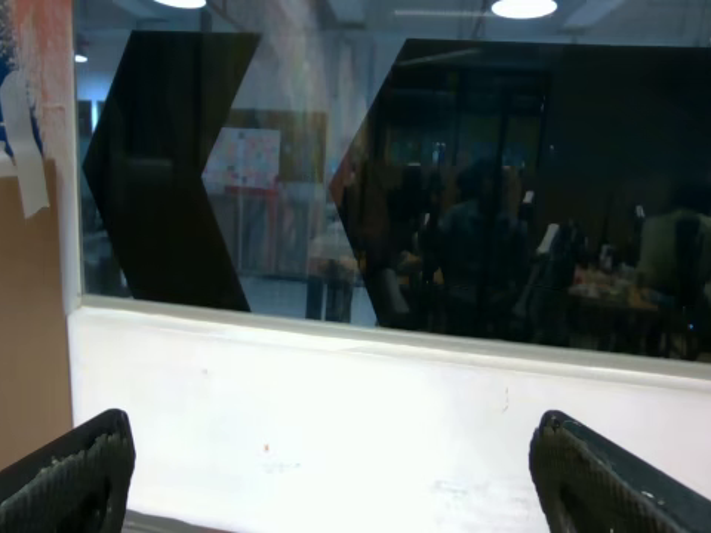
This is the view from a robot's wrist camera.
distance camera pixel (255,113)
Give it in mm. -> 697mm
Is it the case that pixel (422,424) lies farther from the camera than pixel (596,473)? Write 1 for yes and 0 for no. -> 1
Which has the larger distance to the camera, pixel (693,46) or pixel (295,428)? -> pixel (295,428)
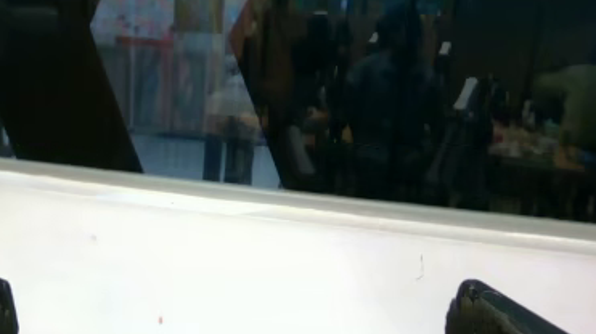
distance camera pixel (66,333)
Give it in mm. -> 793mm
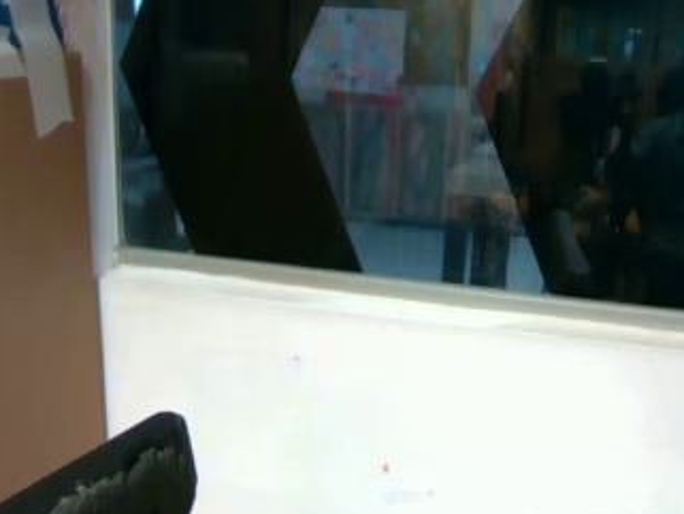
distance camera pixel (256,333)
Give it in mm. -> 811mm
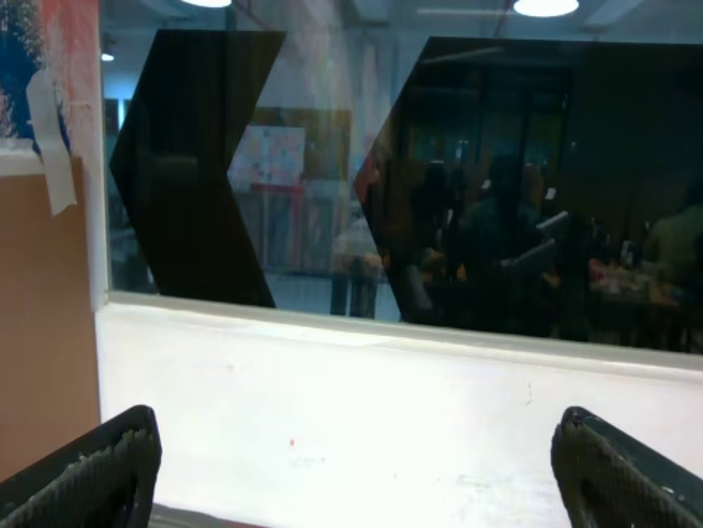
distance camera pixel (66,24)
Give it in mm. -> 673mm
